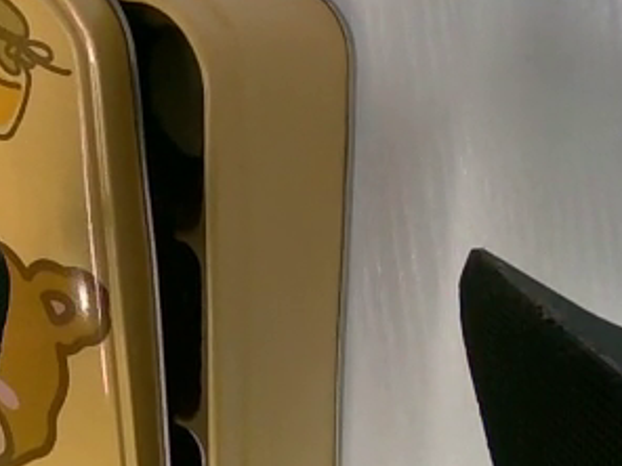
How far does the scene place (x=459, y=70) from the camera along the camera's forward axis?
0.601ft

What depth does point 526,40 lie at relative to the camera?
17.5 cm

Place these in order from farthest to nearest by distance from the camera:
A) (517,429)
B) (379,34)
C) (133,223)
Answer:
1. (379,34)
2. (133,223)
3. (517,429)

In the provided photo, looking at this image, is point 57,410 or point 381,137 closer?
point 57,410

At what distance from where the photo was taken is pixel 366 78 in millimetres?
194

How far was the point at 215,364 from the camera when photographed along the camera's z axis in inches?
6.48

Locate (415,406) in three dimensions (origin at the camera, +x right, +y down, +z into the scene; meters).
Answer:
(0.026, 0.043, 0.212)

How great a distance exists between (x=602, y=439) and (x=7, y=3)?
114 mm

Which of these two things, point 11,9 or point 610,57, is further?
point 610,57

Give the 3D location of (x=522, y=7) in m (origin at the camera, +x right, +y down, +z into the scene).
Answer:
(0.044, -0.047, 0.173)

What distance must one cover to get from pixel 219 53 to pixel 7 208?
2.00 inches

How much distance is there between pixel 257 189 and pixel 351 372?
7.3cm

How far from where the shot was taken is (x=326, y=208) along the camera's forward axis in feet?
0.637

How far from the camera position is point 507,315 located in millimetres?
129

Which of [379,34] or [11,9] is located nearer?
[11,9]

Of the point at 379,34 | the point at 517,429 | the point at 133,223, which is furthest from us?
the point at 379,34

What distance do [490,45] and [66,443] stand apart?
0.122m

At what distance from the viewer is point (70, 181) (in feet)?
0.471

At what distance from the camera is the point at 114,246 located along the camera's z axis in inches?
5.78

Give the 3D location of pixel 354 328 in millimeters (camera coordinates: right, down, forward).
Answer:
(11, 24, 215)

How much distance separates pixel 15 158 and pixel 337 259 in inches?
3.33

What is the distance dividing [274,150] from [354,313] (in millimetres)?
62

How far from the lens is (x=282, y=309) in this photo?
0.184 meters
